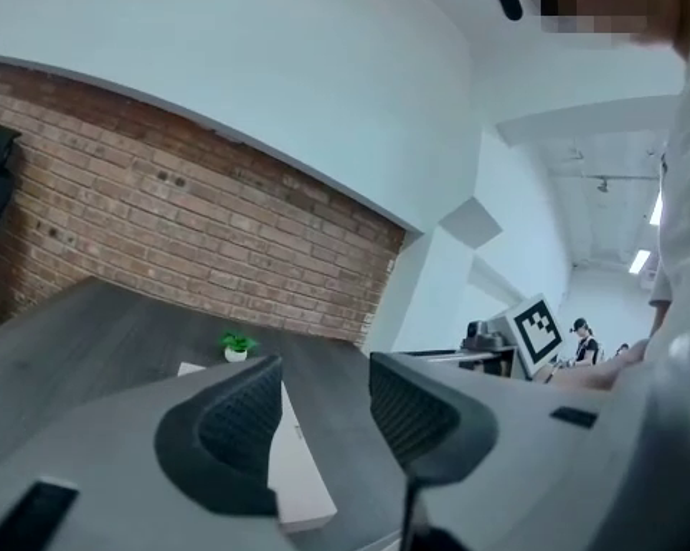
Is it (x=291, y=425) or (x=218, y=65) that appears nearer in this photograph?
(x=291, y=425)

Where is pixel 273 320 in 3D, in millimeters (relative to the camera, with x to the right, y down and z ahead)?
(-309, 202, 912)

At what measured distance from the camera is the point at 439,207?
3.276 feet

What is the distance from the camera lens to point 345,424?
0.517 m

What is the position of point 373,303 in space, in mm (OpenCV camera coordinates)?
(154, 151, 1162)

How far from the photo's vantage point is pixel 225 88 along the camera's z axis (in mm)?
490

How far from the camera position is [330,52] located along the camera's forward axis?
61.0cm

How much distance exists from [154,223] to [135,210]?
3.45 inches

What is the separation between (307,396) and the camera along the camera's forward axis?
571mm

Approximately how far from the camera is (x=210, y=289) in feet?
2.468

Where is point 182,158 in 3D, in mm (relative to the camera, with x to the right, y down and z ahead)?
(-584, -412, 587)

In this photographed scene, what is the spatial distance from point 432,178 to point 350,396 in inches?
40.84

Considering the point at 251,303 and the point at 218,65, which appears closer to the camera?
the point at 218,65

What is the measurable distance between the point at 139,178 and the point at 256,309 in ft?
2.237

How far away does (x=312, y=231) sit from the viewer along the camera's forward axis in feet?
2.959

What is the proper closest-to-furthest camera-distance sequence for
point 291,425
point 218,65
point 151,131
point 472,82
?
point 291,425 < point 218,65 < point 151,131 < point 472,82

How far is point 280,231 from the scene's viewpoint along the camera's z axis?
2.743 ft

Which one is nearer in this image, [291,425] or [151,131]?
[291,425]

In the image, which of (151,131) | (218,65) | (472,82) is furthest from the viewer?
(472,82)

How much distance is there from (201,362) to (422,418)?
612mm

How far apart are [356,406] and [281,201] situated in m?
0.773

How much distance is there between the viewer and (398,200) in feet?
3.042

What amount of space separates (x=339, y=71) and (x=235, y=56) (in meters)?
0.410
